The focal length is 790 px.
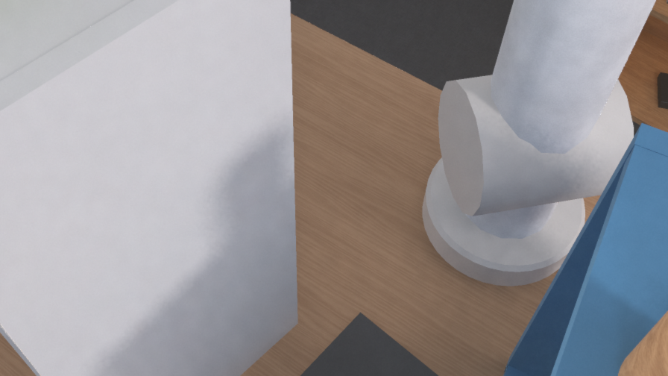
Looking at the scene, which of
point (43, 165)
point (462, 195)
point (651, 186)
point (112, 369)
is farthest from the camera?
point (462, 195)

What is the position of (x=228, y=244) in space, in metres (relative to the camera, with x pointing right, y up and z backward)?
(-0.064, -0.034, -0.485)

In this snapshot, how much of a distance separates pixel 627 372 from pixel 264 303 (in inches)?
12.70

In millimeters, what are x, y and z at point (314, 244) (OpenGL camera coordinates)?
(-17, -51, -723)

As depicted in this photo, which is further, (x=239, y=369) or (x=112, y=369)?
(x=239, y=369)

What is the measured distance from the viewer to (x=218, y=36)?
349 millimetres

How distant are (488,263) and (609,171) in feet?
0.433

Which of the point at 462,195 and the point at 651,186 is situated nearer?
the point at 651,186

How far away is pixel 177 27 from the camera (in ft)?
1.066

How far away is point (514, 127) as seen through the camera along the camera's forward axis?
0.578m

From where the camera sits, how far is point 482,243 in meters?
0.688

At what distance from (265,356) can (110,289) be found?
10.62 inches

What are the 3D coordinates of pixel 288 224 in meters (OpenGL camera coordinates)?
(-0.031, -0.025, -0.534)

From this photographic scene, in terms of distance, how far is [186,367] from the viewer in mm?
557

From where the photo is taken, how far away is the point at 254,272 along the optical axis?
54.2 centimetres

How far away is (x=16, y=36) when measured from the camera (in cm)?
30.3

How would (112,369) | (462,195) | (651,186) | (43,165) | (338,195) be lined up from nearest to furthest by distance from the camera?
(43,165) → (651,186) → (112,369) → (462,195) → (338,195)

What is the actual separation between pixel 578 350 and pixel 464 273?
14.58 inches

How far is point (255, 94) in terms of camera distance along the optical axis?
0.401m

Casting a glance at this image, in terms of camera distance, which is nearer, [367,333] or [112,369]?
[112,369]

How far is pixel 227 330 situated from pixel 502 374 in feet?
0.791

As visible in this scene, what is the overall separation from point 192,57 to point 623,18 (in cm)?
27.2

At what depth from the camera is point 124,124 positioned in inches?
13.32
